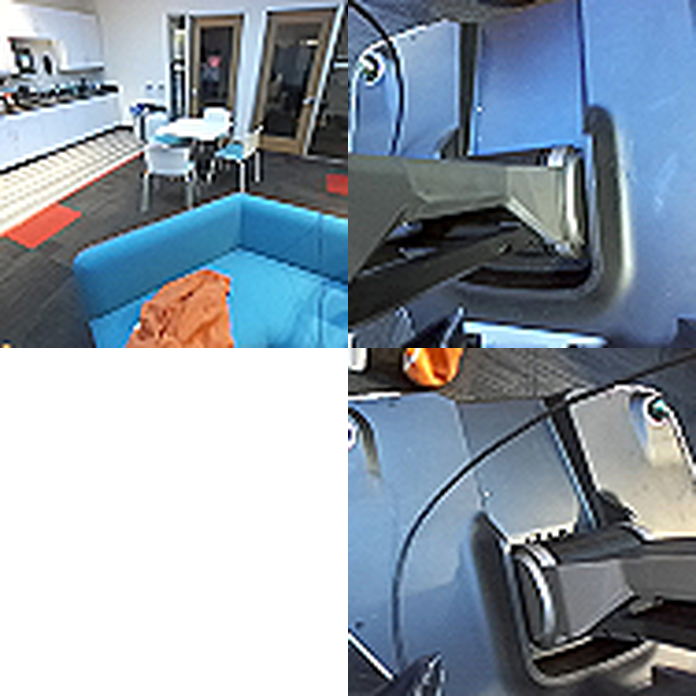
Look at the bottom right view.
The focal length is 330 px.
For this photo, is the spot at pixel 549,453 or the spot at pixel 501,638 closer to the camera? The spot at pixel 501,638
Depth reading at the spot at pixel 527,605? 0.38 meters
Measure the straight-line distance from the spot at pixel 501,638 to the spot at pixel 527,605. 0.06 meters
